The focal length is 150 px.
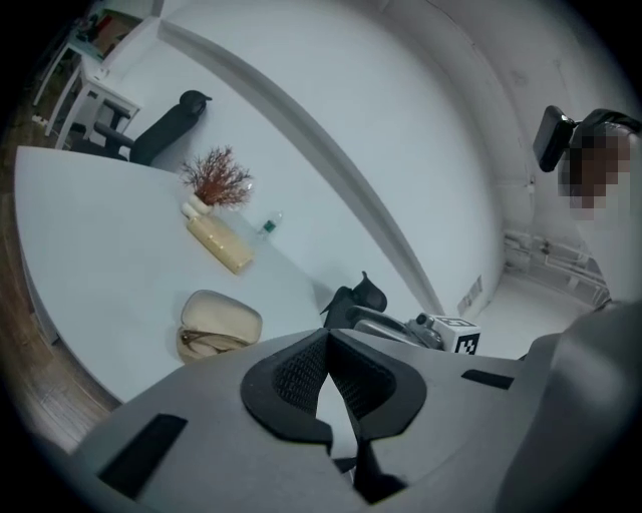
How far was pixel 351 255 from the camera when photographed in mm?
1140

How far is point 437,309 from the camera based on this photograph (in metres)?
1.541

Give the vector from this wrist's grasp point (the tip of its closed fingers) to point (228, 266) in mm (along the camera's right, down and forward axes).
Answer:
(-303, -23, 311)

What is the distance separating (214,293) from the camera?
0.790ft

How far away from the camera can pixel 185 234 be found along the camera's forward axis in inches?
13.73

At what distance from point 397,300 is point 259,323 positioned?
55.58 inches

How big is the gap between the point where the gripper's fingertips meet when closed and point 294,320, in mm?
454

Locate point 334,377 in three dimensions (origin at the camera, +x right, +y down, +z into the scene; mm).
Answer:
(8, 90, 94)

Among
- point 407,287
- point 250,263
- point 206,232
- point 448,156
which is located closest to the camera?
point 206,232

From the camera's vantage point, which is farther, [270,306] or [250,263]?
[250,263]

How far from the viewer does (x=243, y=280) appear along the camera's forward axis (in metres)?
0.451

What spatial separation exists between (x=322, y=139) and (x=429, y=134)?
0.844 m

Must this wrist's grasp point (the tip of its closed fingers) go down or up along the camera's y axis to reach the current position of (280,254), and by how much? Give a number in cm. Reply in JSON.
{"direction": "up", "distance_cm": 6.1}

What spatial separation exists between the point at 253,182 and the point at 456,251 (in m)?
1.840

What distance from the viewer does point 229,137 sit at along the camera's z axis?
2.404 ft

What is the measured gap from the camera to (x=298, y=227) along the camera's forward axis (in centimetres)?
100.2

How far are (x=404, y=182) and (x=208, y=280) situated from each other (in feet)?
3.848

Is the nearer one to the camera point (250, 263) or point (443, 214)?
point (250, 263)

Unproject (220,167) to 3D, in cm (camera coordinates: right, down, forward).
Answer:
(-31.4, -26.8, 36.7)

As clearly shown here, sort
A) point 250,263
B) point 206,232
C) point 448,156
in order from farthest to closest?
point 448,156
point 250,263
point 206,232

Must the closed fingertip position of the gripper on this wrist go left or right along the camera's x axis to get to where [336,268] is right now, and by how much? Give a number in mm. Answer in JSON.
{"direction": "right", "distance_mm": 88}

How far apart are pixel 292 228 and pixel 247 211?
1.047 ft

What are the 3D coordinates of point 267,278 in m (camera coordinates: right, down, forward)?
(-0.233, 0.090, 0.598)

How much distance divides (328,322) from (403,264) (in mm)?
914

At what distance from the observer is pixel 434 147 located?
868 mm

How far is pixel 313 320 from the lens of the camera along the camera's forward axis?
2.068 ft

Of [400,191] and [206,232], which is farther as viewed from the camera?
[400,191]
